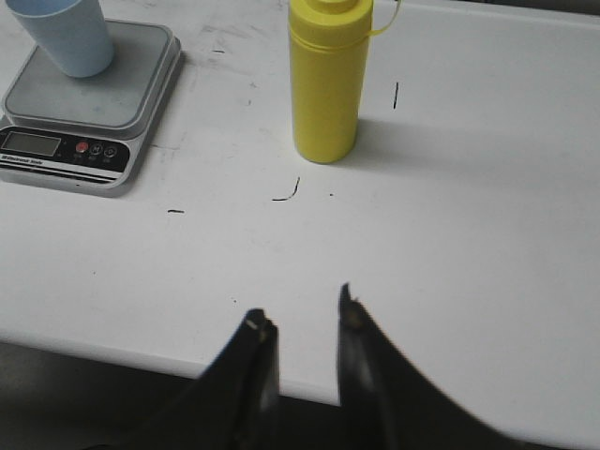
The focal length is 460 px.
Q: Which sits in front relative to the camera, pixel (53, 304) or pixel (435, 123)? Tell me briefly.
A: I'd say pixel (53, 304).
Q: Work out which of pixel (367, 354) and pixel (510, 218) is closer to the camera. Tell me briefly.
A: It looks like pixel (367, 354) is nearer.
Q: I'd like the distance from the camera to pixel (142, 313). A rough figure will do. Tell me briefly.
A: 38 cm.
Q: From the camera, how far is pixel (419, 302)? A rough figure will do. Tell me briefly.
A: Looks like 38 cm.
Q: What's the distance from my viewpoint to pixel (358, 190)? A rough figure will do. Tell me briefly.
A: Pixel (358, 190) sits about 44 cm away.
